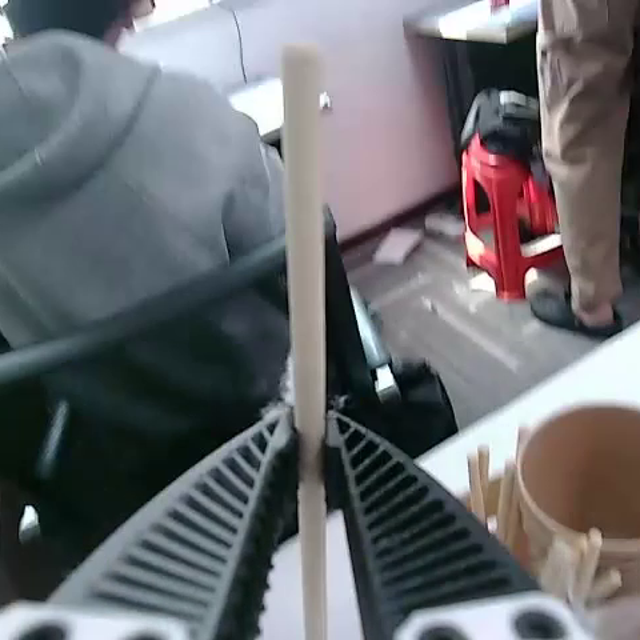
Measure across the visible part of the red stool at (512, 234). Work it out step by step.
True span ≈ 43.0 cm
Edges: (509, 159), (515, 299)
Span in the image = √((515 − 509)² + (299 − 159)²) = 140 px
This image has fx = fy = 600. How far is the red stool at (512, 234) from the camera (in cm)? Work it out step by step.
Depth = focal length × true span ÷ span in the image = 600 × 43.0 ÷ 140 = 184.3 cm
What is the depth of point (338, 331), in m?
0.681
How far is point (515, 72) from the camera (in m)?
2.017
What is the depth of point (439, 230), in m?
2.375
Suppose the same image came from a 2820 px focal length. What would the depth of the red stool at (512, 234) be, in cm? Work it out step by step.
Depth = focal length × true span ÷ span in the image = 2820 × 43.0 ÷ 140 = 866.1 cm
